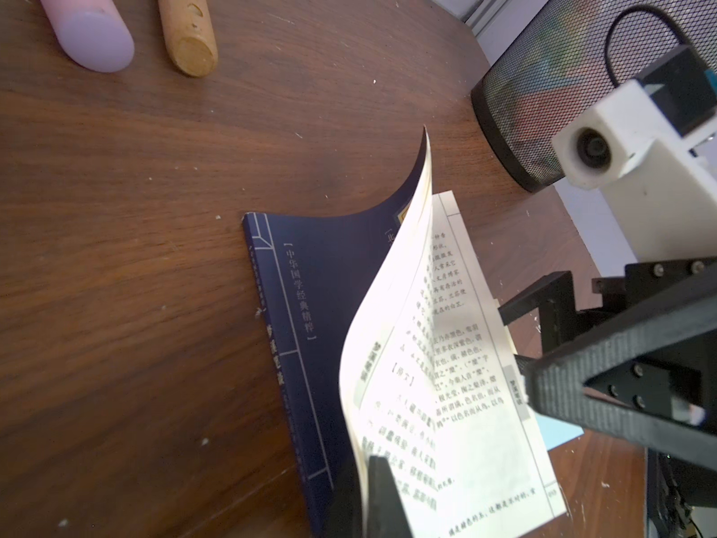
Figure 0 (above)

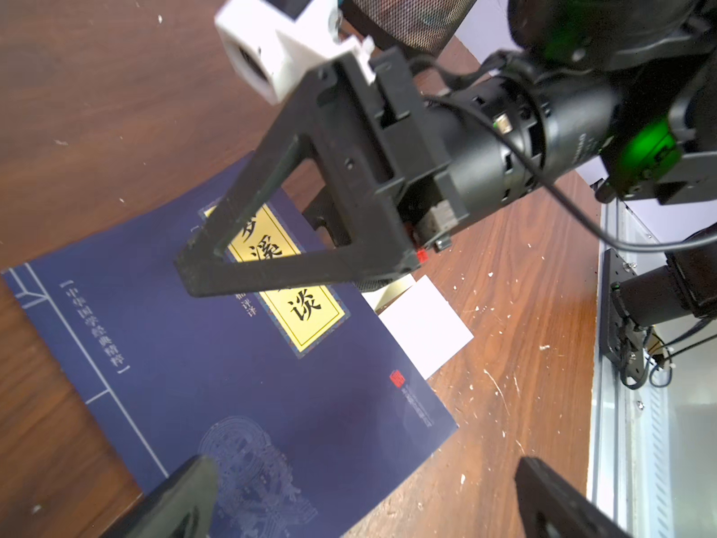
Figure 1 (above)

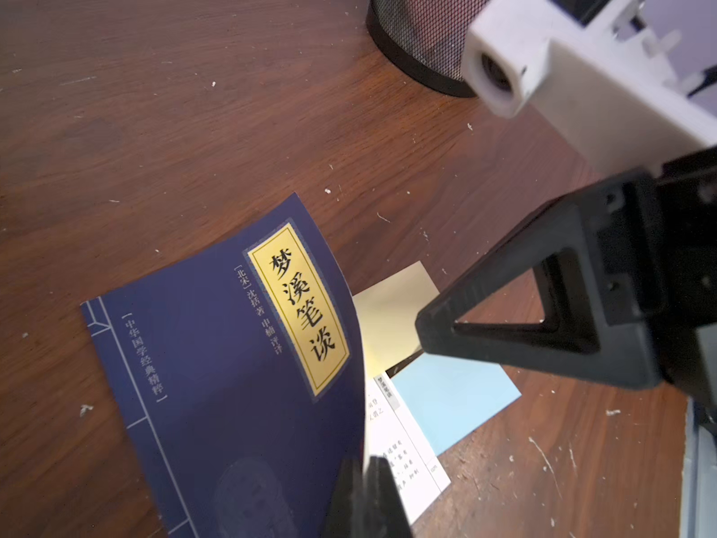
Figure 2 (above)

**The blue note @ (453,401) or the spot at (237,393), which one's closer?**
The spot at (237,393)

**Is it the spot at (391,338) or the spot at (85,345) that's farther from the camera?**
The spot at (391,338)

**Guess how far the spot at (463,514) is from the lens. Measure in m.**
0.173 m

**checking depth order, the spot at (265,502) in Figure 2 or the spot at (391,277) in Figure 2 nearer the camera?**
The spot at (265,502) in Figure 2

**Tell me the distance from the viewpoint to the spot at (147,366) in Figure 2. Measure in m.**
0.160 m

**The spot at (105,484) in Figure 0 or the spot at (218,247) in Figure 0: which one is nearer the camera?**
The spot at (105,484) in Figure 0

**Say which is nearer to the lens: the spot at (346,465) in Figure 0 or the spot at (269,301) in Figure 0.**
The spot at (346,465) in Figure 0

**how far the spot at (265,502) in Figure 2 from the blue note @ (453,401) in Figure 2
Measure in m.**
0.128 m

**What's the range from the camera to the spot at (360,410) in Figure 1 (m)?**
0.161 m

